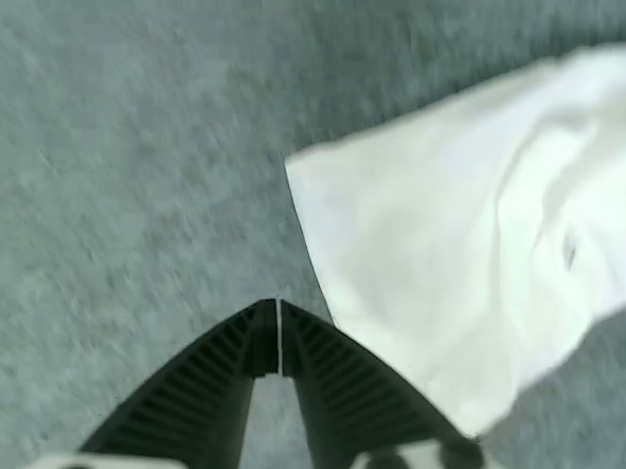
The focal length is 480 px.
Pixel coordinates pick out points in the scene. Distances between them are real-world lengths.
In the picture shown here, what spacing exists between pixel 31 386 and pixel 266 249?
5.48 inches

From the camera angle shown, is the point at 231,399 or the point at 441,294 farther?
the point at 441,294

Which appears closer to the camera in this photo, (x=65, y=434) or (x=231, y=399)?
(x=231, y=399)

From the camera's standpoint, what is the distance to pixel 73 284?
0.24 meters

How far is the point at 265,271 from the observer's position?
232mm

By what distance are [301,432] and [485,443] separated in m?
0.09

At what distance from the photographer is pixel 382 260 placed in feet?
0.71

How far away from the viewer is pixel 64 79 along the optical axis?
9.00 inches

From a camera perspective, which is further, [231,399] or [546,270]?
[546,270]

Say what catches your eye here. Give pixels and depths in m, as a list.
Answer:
- white shirt (466, 242): 0.213 m
- grey table (96, 167): 0.231 m

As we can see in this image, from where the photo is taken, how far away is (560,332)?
0.692ft

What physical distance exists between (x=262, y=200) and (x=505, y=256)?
0.11 metres

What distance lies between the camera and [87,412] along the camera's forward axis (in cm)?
24.1

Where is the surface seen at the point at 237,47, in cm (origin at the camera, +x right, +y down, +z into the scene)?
(-3.5, -8.8, 22.5)

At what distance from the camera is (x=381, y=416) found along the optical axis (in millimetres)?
88

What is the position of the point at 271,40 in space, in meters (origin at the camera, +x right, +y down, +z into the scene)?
(-0.019, -0.091, 0.224)

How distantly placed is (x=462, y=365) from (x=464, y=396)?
0.01 m

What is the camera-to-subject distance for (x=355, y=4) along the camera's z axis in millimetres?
222
